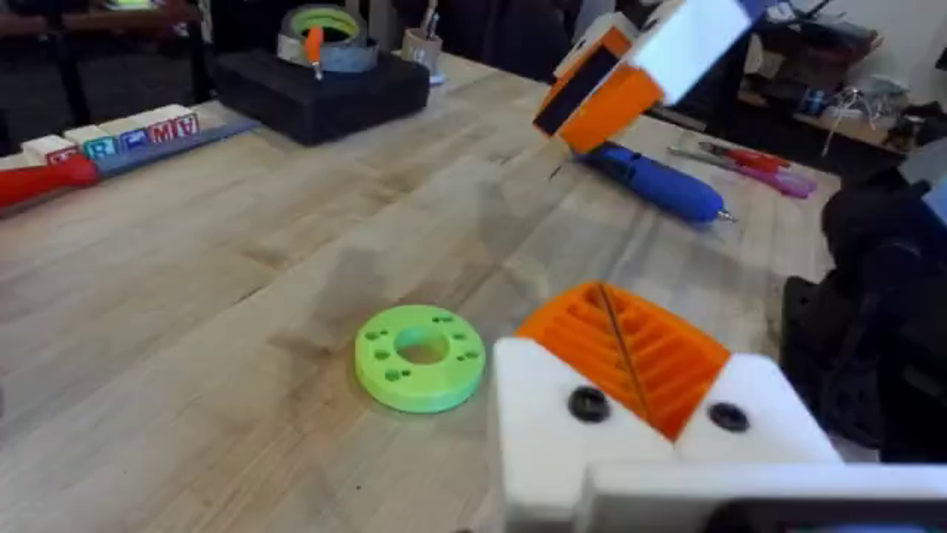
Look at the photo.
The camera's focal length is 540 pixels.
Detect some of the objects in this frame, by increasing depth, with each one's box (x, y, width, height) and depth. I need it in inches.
1. green plastic ring: [355, 305, 130, 108], 14.9 in
2. red handled tool: [0, 120, 259, 89], 19.0 in
3. wooden letter block: [21, 135, 59, 29], 19.1 in
4. wooden letter block: [64, 126, 54, 34], 20.2 in
5. wooden letter block: [99, 115, 52, 36], 21.2 in
6. wooden letter block: [148, 120, 27, 24], 22.1 in
7. black box: [215, 50, 214, 95], 23.7 in
8. blue electric screwdriver: [579, 141, 158, 83], 24.2 in
9. roll of tape: [277, 4, 100, 69], 26.1 in
10. pink tool: [669, 147, 148, 51], 29.3 in
11. red pliers: [698, 142, 119, 56], 30.6 in
12. red handled tool: [698, 142, 92, 31], 31.4 in
13. pen cup: [401, 28, 41, 55], 32.7 in

